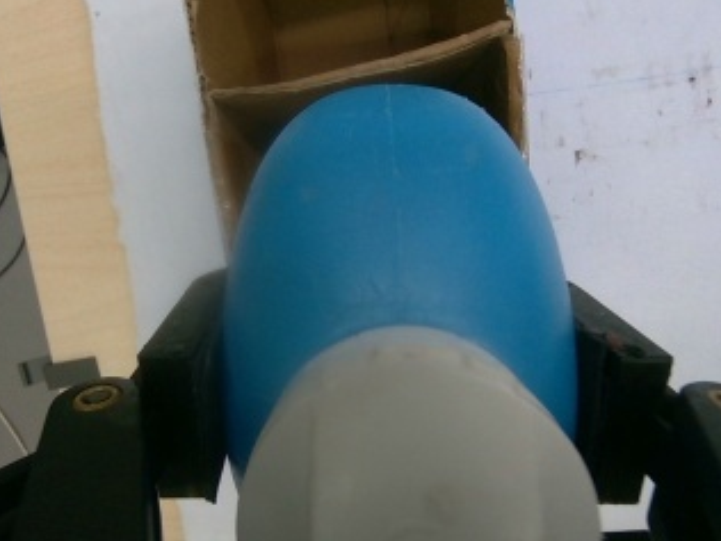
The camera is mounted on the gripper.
**Question:** How far does the point at (713, 215) lie from the point of view of this shot?
**Answer:** 316 mm

**Question:** Find the distance between the point at (304, 51) and the camera.
**Answer:** 298 mm

**Question:** how far between the point at (713, 215) and the point at (14, 320)
**Answer:** 1103 mm

**Question:** What's the range from the camera to the point at (14, 320)?
**Answer:** 933 mm

